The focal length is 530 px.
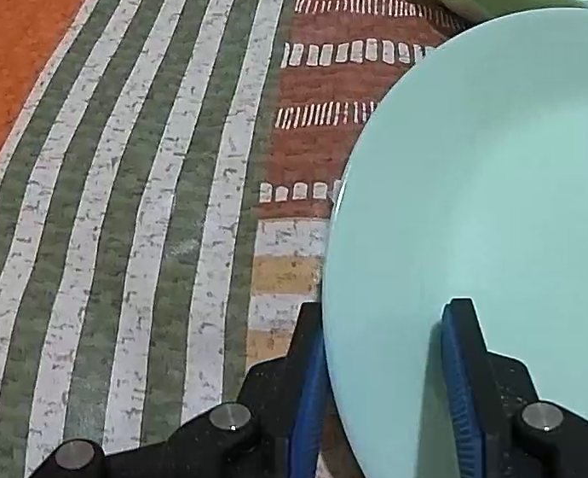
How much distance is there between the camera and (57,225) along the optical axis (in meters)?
0.171

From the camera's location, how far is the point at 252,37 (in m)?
0.218

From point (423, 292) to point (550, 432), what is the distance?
0.053m

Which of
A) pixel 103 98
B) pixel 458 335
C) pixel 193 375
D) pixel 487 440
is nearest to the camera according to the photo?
pixel 487 440

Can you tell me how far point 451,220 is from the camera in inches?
5.06

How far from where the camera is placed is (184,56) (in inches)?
8.35

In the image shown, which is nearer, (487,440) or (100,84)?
(487,440)

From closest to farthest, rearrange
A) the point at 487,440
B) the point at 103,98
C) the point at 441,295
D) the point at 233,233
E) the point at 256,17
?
the point at 487,440, the point at 441,295, the point at 233,233, the point at 103,98, the point at 256,17

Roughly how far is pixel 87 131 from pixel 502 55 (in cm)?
15.1

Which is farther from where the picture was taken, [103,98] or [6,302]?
[103,98]

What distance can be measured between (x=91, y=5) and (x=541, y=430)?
25.5 centimetres

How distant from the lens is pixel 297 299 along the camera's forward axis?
0.160 metres

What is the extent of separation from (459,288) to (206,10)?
179mm

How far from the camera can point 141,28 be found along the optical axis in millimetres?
221

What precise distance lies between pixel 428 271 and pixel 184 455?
0.238ft

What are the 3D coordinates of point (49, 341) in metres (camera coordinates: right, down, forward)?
(-0.079, 0.033, 0.152)

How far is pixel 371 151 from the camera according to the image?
126 mm

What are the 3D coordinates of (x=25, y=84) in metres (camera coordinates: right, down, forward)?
(-0.120, -0.062, 0.200)

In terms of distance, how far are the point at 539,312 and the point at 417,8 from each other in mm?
168

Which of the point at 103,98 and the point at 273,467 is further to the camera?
the point at 103,98

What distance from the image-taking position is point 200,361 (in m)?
0.153

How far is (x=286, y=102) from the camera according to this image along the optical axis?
7.76 inches

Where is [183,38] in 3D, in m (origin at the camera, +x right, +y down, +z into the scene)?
(-0.052, -0.087, 0.218)
